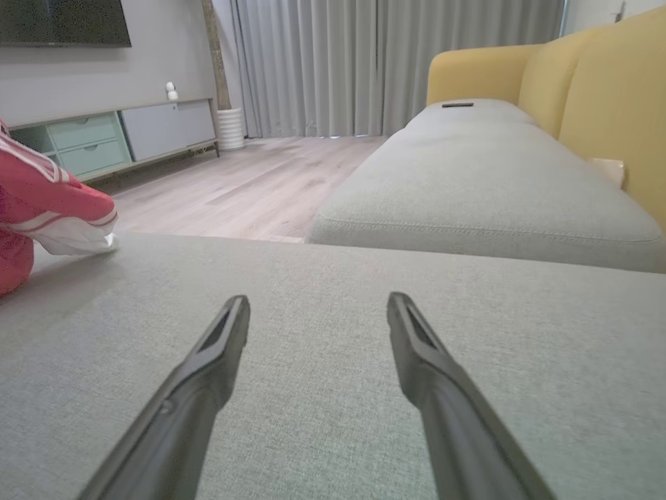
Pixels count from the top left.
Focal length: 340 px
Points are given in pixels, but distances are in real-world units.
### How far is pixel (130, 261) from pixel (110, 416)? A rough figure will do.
0.24 meters.

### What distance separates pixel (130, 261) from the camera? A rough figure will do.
0.38 meters.

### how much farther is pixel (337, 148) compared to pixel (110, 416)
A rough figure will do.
2.98 meters.

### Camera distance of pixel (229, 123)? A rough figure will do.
3.37 meters.

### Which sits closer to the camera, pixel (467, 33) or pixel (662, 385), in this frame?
Pixel (662, 385).

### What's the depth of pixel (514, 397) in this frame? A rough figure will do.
0.18 meters.

